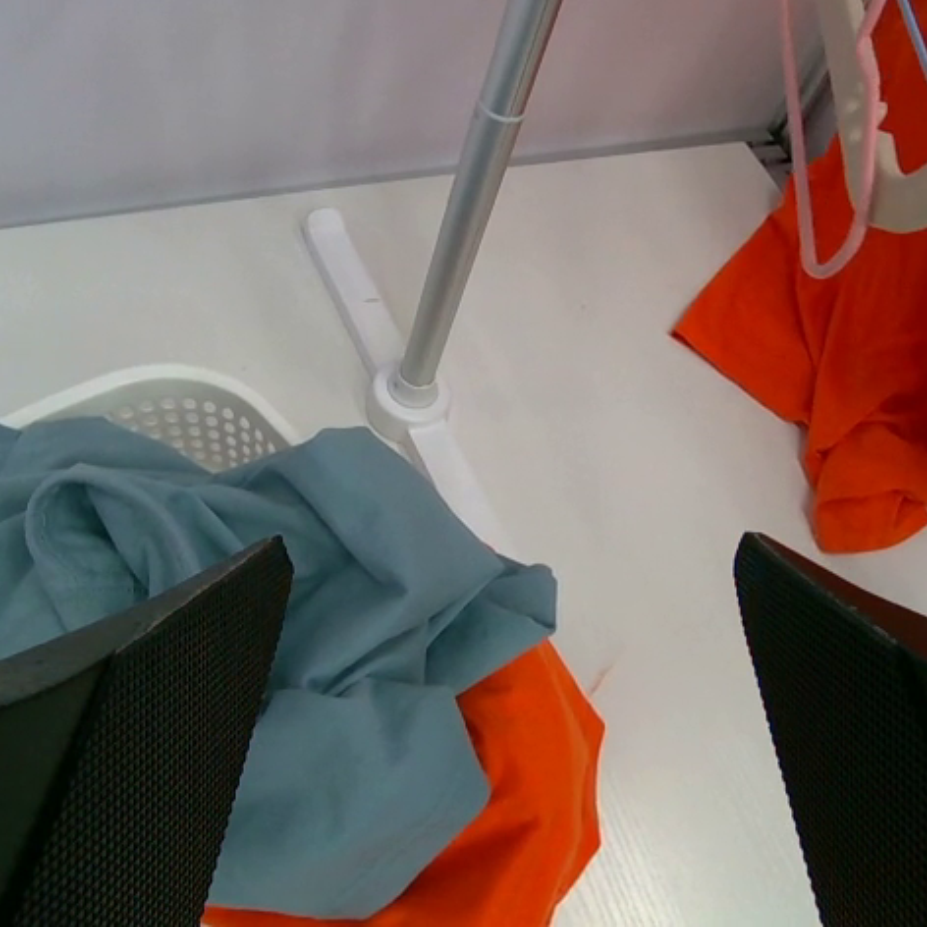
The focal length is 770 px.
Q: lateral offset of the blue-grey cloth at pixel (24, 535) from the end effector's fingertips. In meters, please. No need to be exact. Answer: 0.22 m to the left.
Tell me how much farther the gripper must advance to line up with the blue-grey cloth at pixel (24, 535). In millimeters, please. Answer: 109 mm in the pointing direction.
